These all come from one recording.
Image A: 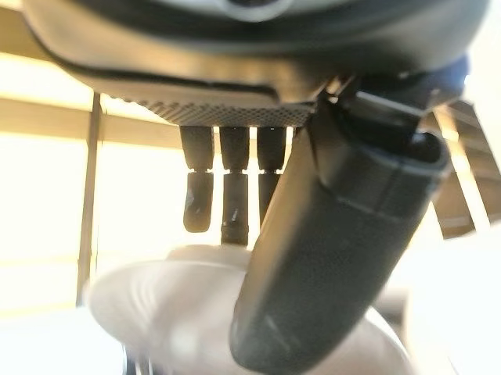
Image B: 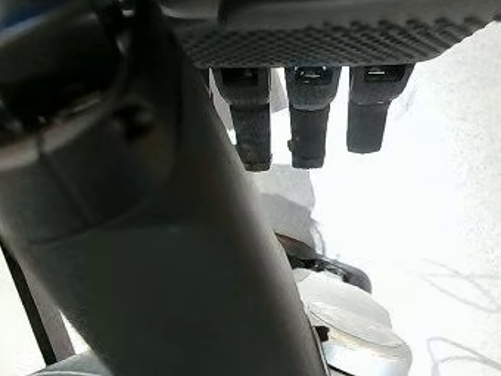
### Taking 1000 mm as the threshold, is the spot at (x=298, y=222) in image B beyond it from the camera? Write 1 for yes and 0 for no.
0

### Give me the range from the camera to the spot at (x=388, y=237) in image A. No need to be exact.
The spot at (x=388, y=237) in image A sits about 57 mm away.

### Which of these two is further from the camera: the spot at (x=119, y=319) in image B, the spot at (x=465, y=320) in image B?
That would be the spot at (x=465, y=320) in image B.

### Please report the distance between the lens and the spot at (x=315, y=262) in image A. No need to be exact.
62 mm.

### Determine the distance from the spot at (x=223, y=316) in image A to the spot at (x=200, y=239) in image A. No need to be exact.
44 mm

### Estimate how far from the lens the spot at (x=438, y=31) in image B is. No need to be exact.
Close to 72 mm.

